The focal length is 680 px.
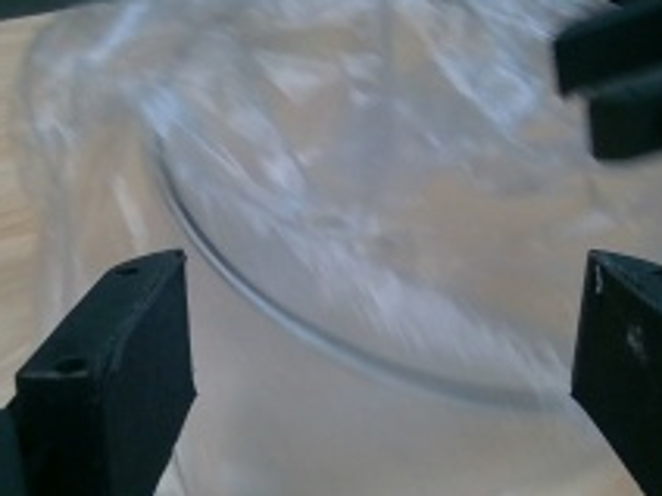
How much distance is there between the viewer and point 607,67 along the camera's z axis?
0.222 metres

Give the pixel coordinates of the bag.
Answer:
[391, 151]

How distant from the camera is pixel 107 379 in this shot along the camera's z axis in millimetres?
70

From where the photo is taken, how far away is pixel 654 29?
0.216 m

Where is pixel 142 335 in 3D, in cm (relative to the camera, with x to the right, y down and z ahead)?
(-2.3, 1.1, 8.1)

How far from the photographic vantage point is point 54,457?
69mm

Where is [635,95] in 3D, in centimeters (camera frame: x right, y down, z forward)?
(8.1, -4.1, 18.3)

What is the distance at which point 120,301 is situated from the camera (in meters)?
0.084

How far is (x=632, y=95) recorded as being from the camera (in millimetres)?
183

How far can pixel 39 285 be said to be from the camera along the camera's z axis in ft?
1.021

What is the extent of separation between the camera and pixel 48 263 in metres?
0.320
